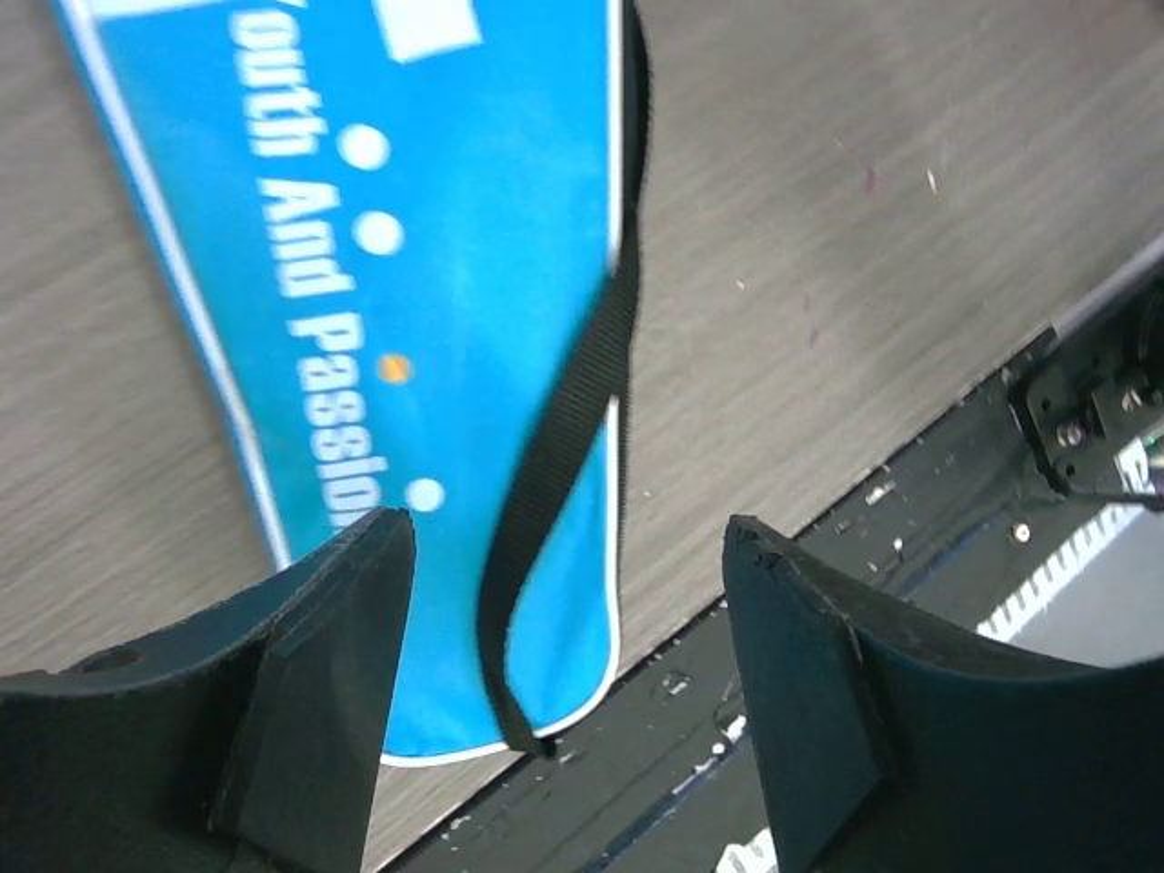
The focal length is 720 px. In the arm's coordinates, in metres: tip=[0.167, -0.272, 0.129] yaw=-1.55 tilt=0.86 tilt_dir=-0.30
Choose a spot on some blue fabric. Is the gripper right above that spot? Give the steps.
Blue fabric: pixel (373, 182)
Where the gripper would land: (483, 481)
Error right in the image ~ -0.031 m
Error up in the image ~ 0.087 m
Image right, in the arm's axes = (cos(yaw), sin(yaw)) = (cos(-1.55), sin(-1.55)) = (0.021, -1.000)
Image up, in the arm's axes = (-sin(yaw), cos(yaw)) = (1.000, 0.021)
Move = error right * image right + error up * image up = -0.031 * (0.021, -1.000) + 0.087 * (1.000, 0.021) = (0.086, 0.033) m
Target = tip + move = (0.167, -0.272) + (0.086, 0.033) = (0.253, -0.239) m
Distance to move = sqrt(0.086**2 + 0.033**2) = 0.092 m
Lined up (within 0.02 m)? 0.092 >= 0.02, so no
